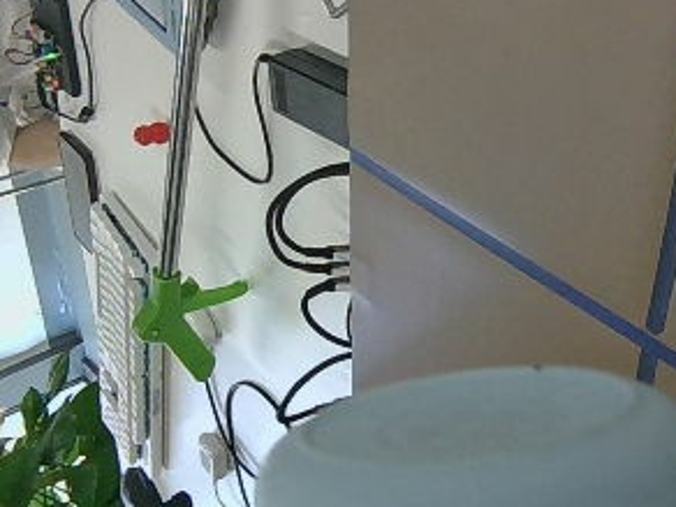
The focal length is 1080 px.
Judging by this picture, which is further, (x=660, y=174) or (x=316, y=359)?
(x=316, y=359)

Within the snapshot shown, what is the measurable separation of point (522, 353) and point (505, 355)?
0.015 metres

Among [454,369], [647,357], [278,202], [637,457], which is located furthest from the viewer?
[278,202]

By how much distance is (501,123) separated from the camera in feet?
1.804

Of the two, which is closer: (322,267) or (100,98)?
(322,267)

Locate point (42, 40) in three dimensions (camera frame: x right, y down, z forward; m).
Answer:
(-0.328, -0.237, 1.209)

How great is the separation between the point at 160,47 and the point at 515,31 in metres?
0.553

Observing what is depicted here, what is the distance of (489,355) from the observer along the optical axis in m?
0.635

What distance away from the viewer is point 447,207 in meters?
0.614

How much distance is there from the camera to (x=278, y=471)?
0.140 meters

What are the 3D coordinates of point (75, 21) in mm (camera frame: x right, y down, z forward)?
(-280, -247, 1159)

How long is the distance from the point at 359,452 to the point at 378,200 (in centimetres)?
53.7

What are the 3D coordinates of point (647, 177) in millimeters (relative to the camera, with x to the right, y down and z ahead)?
(140, -35, 484)

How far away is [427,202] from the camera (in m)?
0.629

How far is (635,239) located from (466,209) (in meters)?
0.120

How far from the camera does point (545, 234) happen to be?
556 millimetres

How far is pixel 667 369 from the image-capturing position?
51.9 cm

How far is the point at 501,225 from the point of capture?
1.905ft

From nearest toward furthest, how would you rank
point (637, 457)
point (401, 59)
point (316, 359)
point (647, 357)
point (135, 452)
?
point (637, 457) → point (647, 357) → point (401, 59) → point (316, 359) → point (135, 452)

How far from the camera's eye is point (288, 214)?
90.6 centimetres

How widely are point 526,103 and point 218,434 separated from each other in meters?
0.806

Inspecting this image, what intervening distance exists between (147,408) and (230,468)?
180 millimetres

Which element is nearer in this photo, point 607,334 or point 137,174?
point 607,334
